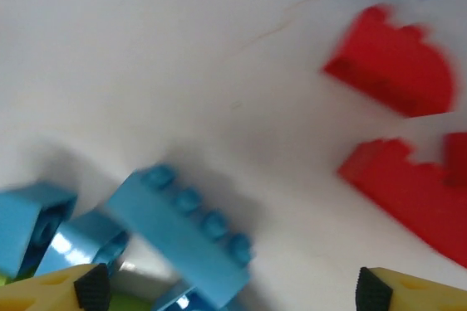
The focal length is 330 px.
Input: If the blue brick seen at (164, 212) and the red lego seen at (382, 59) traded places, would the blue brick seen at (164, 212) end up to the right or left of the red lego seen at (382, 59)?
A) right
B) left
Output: A)
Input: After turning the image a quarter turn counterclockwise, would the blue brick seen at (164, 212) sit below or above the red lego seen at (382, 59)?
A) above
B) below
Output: B)
